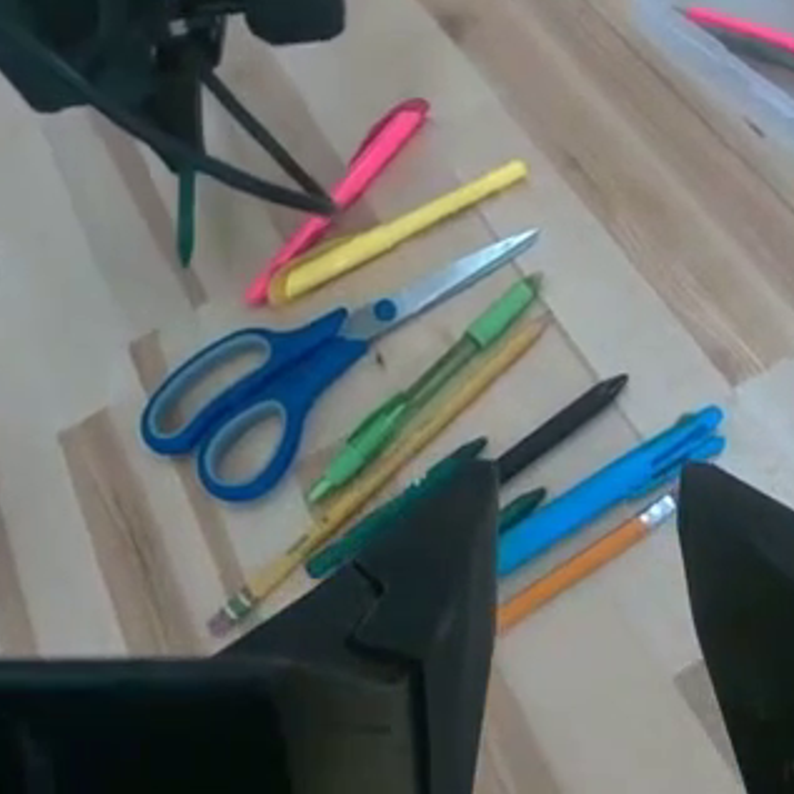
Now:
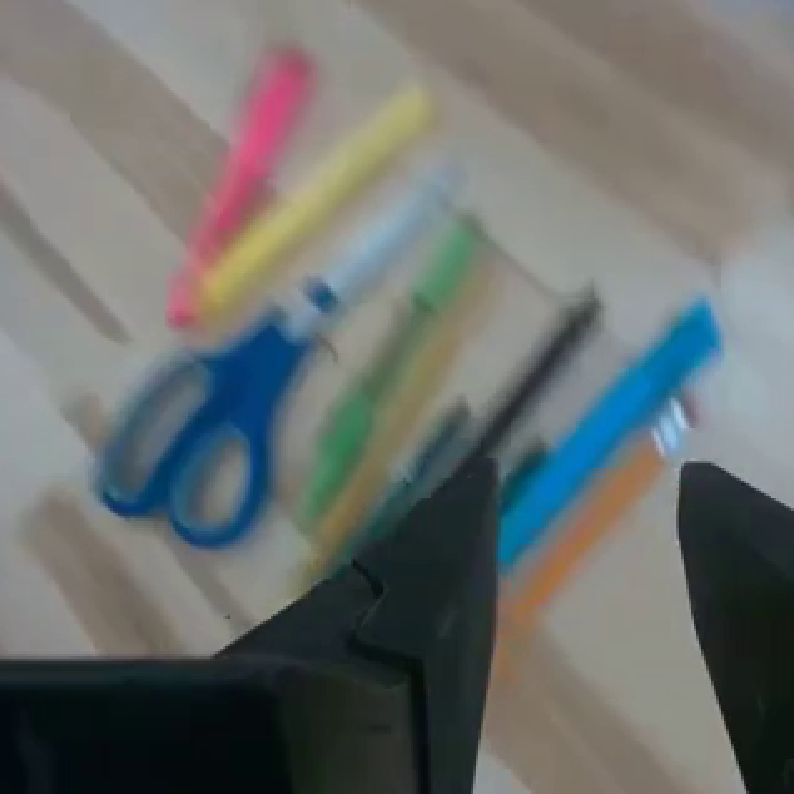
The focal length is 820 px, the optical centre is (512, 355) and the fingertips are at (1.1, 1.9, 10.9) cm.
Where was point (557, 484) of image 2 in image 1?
[551, 527]
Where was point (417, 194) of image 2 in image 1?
[495, 248]
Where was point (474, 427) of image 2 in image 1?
[488, 456]
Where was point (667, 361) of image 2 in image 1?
[671, 449]
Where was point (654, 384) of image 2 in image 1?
[655, 465]
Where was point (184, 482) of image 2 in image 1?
[218, 437]
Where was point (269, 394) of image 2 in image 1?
[316, 382]
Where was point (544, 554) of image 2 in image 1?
[530, 582]
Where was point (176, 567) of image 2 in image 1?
[187, 506]
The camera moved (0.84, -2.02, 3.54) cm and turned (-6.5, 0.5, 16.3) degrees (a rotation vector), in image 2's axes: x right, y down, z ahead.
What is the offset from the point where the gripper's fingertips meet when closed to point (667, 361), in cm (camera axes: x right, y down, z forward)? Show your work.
Match in image 1: (671, 449)
Lens distortion: small
With the camera's turn undone = (671, 449) rotated by (6.5, -0.5, -16.3) degrees = (670, 310)
Disparity in y = 310 - 361 = -51 px
Pixels from centre = 310 - 355 = -45 px
Depth = (focal length * move down - pixels from centre * move ahead) / disparity = (820 * (-2.02) - (-45) * 3.54) / (-51) = (-1656.4 - (-159.3)) / (-51) = -1497.1 / (-51) = 29.4 cm
Right of the camera = (x - centre x) * depth / focal length = (667 - 512) * 29.4 / 820 = 5.6 cm
Down from the camera = (y - centre y) * depth / focal length = (361 - 355) * 29.4 / 820 = 0.2 cm
From the fingertips = (right, down, depth) - fingertips = (5.6, 0.2, 29.4) - (1.1, 1.9, 10.9) = (4.5, -1.7, 18.5) cm
Between the fingers? no
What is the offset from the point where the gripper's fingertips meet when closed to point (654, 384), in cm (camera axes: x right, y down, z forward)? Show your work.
Match in image 1: (655, 465)
Lens distortion: small
With the camera's turn undone = (655, 465) rotated by (6.5, -0.5, -16.3) degrees = (659, 329)
Disparity in y = 329 - 384 = -55 px
Pixels from centre = 329 - 355 = -26 px
Depth = (focal length * move down - pixels from centre * move ahead) / disparity = (820 * (-2.02) - (-26) * 3.54) / (-55) = (-1656.4 - (-92.04)) / (-55) = -1564.36 / (-55) = 28.4 cm
Right of the camera = (x - centre x) * depth / focal length = (654 - 512) * 28.4 / 820 = 4.9 cm
Down from the camera = (y - centre y) * depth / focal length = (384 - 355) * 28.4 / 820 = 1.0 cm
From the fingertips = (right, down, depth) - fingertips = (4.9, 1.0, 28.4) - (1.1, 1.9, 10.9) = (3.8, -0.9, 17.5) cm
Between the fingers? no
